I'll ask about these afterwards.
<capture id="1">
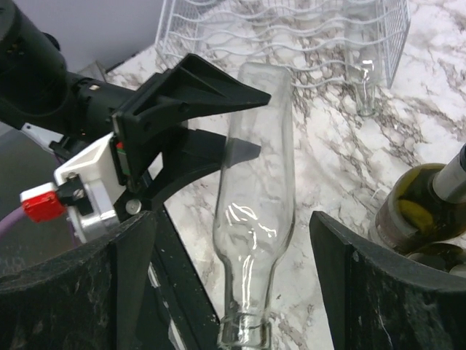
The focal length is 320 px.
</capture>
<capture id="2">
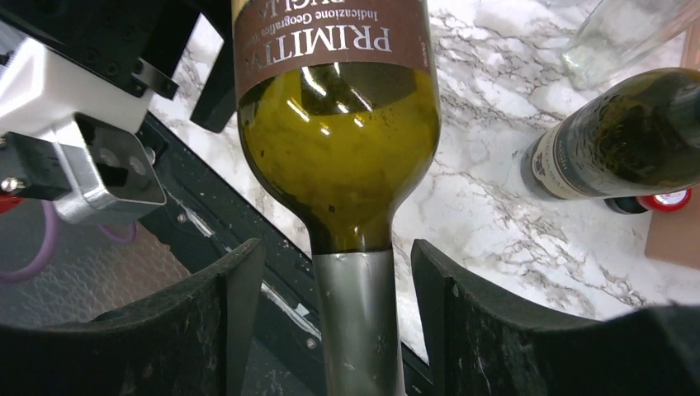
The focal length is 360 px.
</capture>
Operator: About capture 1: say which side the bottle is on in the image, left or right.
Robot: right
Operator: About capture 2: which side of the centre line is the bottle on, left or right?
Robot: right
